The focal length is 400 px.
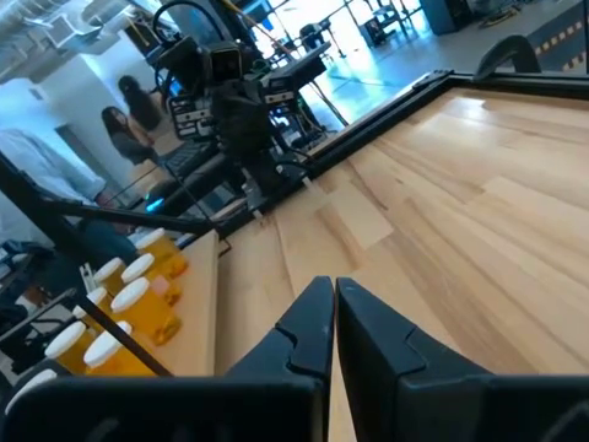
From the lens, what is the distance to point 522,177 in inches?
15.17

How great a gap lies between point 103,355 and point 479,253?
322 millimetres

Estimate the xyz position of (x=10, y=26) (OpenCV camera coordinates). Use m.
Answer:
(-2.656, -1.821, 3.741)

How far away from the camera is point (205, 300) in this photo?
46.0 cm

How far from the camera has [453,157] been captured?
0.496 meters

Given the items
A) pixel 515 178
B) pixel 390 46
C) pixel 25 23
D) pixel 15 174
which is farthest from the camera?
pixel 390 46

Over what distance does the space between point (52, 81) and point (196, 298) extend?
440.0cm

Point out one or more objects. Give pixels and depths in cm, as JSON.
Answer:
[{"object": "table", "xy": [449, 209], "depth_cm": 41.4}]

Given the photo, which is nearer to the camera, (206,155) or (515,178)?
(515,178)

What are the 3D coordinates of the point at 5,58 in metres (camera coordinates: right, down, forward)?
(-2.733, -1.539, 3.782)

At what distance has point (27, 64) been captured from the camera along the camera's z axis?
3.854 metres

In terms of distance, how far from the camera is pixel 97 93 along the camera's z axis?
407.0 centimetres

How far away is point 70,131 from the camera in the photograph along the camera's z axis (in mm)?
4036

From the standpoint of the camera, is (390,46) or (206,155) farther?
(390,46)

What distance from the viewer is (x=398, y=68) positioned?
162.19 inches

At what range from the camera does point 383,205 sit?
50.0cm

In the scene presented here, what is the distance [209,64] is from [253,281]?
0.302 meters

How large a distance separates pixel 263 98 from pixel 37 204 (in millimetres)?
433
